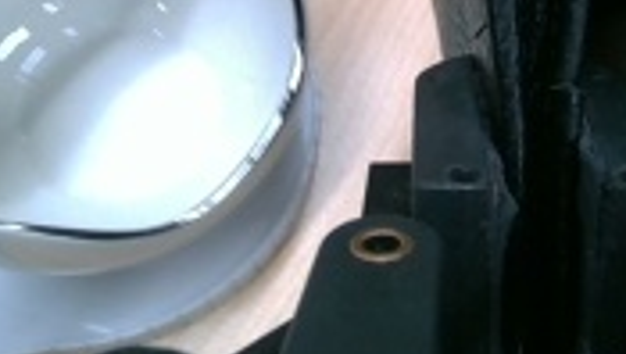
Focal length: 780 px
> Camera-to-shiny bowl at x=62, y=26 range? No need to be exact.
about 298mm
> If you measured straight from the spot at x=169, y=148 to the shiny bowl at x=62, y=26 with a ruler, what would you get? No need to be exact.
about 60mm
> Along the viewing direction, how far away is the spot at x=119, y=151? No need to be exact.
about 297mm
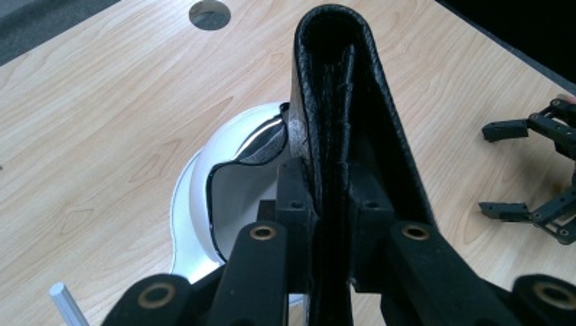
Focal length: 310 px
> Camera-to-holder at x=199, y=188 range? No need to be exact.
about 190mm
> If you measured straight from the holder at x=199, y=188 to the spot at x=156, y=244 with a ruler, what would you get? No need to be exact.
about 116mm
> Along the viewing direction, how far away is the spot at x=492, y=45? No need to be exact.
about 413mm
